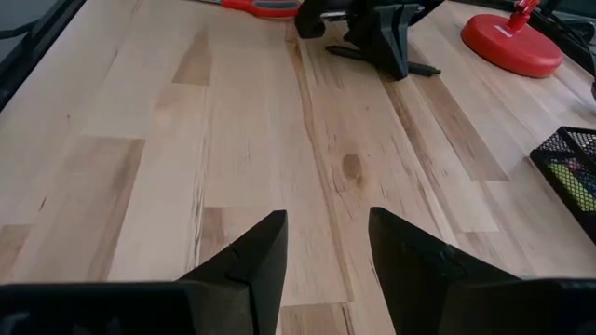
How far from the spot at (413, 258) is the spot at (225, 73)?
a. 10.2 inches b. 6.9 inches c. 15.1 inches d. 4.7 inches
a
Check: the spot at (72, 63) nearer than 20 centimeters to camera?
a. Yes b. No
b
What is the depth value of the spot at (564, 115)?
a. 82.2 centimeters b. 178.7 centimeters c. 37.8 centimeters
c
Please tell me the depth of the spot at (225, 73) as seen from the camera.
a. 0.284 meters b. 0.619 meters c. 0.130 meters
a
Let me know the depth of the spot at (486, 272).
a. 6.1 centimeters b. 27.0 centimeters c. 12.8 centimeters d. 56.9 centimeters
a
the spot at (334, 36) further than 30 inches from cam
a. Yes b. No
b
